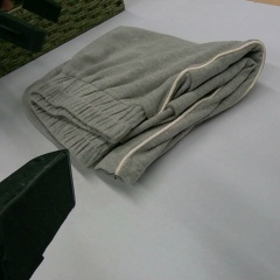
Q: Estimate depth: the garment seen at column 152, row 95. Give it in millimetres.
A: about 237 mm
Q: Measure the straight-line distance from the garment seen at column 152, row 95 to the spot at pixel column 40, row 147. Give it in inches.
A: about 5.3 in
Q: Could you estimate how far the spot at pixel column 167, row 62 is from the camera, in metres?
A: about 0.274 m
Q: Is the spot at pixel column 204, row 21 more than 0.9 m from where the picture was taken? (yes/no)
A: no
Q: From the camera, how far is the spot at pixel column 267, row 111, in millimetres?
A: about 228 mm
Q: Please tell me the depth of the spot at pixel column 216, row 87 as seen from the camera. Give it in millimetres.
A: about 230 mm
